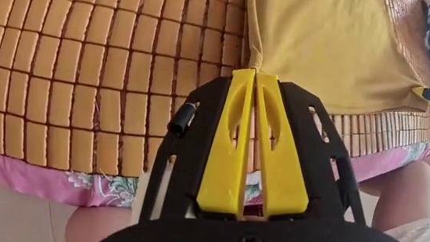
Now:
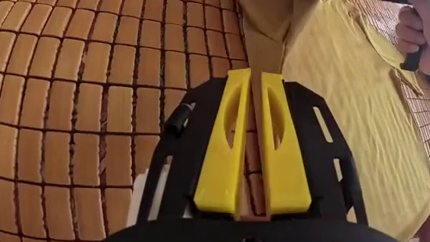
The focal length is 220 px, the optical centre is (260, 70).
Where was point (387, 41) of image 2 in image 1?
[396, 5]
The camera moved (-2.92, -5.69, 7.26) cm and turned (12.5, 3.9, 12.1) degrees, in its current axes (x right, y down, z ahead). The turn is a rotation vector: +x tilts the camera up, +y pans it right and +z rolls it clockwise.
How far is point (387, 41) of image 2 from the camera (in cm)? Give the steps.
Same point in image 1: (396, 5)
Lens distortion: too large to triangulate
Estimated depth ≈ 57.6 cm
